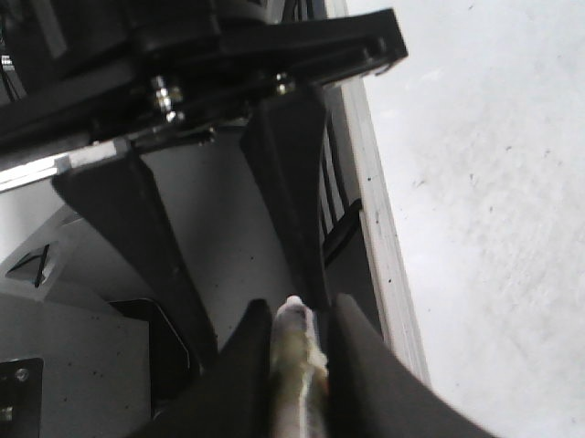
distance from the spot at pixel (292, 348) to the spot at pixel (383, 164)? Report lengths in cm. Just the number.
24.8

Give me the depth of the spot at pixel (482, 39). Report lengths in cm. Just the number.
30.9

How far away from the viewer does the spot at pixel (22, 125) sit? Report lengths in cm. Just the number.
11.6

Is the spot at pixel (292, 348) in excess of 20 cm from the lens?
nope

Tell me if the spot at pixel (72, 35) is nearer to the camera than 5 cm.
nope

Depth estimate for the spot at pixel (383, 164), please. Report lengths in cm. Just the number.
33.1

